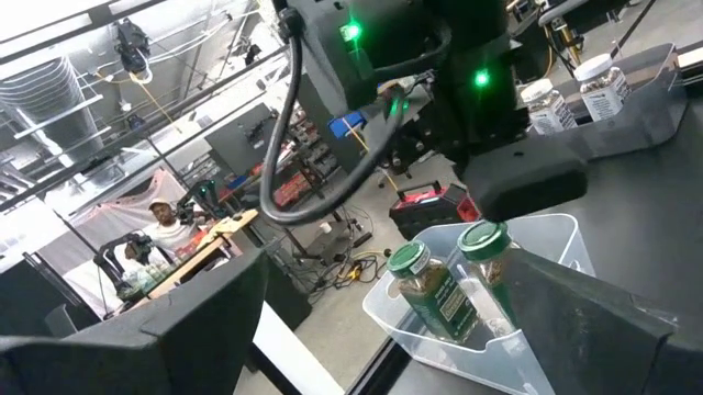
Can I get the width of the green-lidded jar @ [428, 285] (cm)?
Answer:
I'd say 5.1 cm.
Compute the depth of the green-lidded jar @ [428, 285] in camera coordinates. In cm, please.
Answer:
That's 34.1 cm.
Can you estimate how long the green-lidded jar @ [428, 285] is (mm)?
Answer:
I'd say 113 mm.
